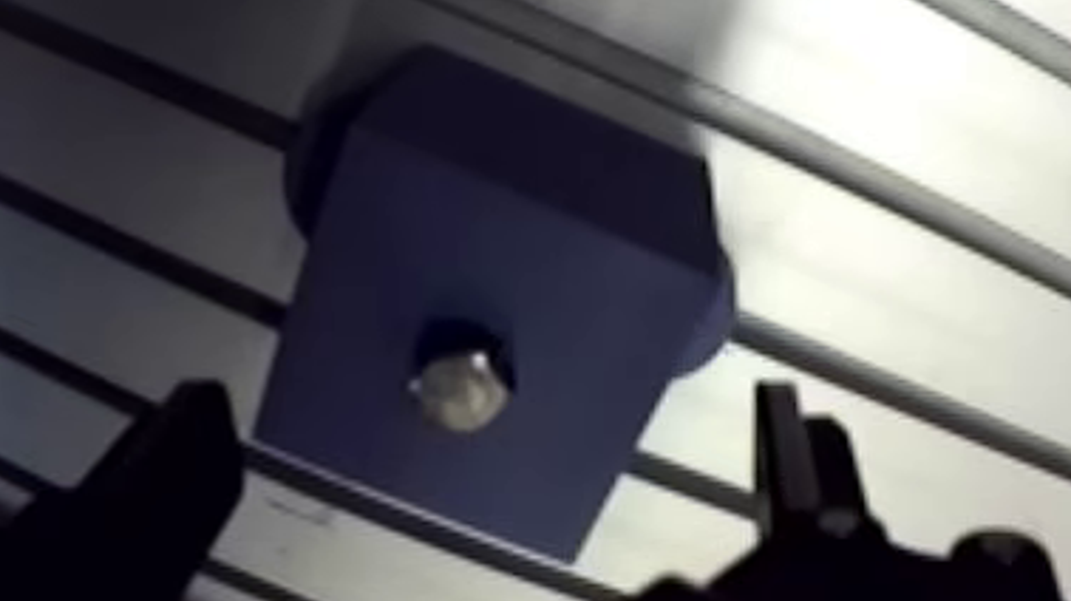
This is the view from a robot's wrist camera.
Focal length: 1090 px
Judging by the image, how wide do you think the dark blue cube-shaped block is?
7.3 centimetres
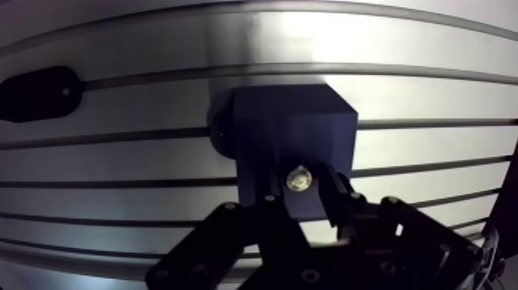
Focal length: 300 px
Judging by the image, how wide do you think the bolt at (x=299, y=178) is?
1.6 centimetres
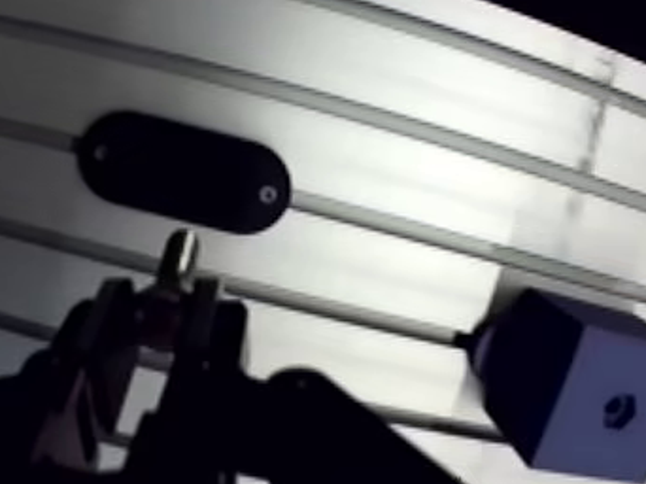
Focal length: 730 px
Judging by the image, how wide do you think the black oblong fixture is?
4.3 centimetres
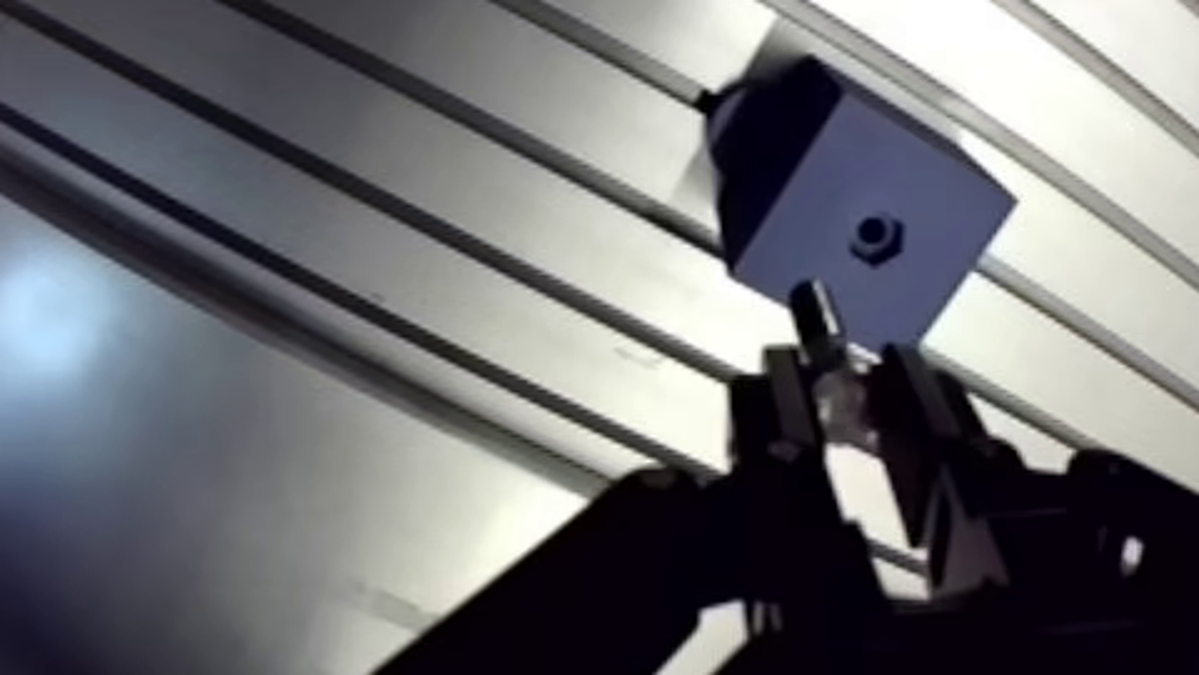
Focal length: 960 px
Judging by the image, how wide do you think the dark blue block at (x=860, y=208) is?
7.6 centimetres
